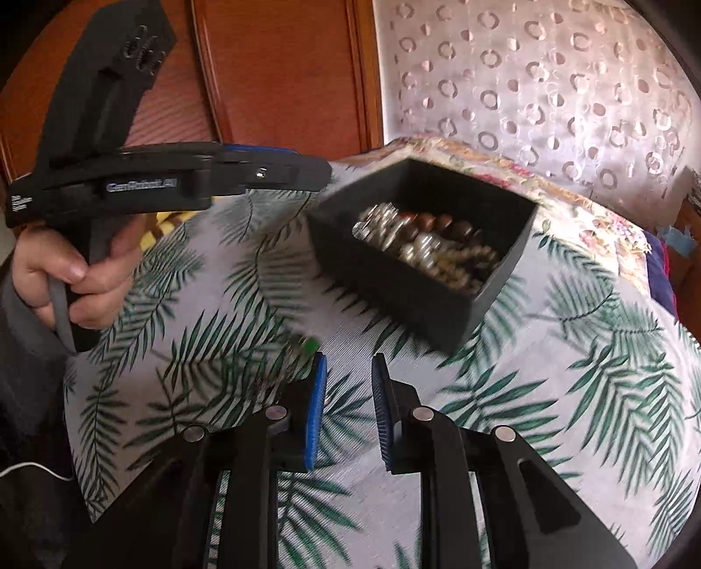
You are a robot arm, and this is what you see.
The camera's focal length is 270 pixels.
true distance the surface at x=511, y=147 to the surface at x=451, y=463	207 centimeters
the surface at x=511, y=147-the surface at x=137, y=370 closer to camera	The surface at x=137, y=370
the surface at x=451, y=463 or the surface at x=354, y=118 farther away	The surface at x=354, y=118
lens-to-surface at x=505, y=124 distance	134 centimeters
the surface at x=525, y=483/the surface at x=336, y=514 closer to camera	The surface at x=525, y=483
